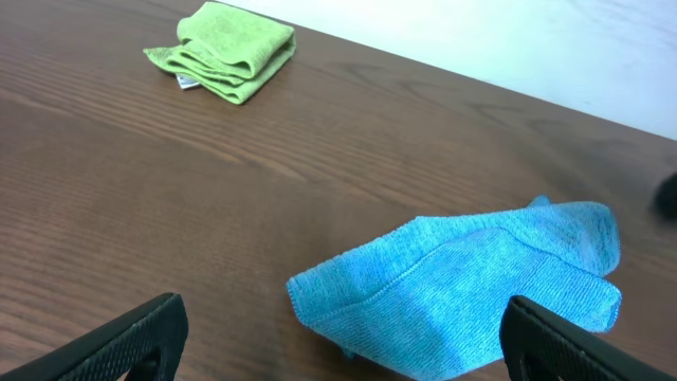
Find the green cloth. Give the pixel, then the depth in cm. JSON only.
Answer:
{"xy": [225, 52], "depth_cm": 38.2}

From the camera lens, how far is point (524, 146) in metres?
0.460

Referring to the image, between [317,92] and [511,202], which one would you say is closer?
[511,202]

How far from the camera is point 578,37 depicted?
20.93 inches

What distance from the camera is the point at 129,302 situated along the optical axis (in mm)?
210

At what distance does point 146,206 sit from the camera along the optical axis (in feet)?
0.849

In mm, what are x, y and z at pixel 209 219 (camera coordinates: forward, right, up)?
(265, -101, -21)

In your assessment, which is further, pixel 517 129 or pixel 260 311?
pixel 517 129

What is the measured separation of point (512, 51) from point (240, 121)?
1.518 feet

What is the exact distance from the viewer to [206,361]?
19.8 cm

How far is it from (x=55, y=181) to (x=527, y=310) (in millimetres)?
313

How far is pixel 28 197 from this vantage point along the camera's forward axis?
9.48 inches

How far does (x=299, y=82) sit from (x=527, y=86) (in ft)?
1.339

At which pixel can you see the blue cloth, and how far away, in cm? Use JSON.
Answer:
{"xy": [464, 286], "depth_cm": 24.1}

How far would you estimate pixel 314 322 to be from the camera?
0.206m

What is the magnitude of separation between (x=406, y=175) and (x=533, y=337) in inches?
11.22

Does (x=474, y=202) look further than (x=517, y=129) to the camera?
No

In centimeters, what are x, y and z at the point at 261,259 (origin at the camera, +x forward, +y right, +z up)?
(25.2, -5.8, -5.0)

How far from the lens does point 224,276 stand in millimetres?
236
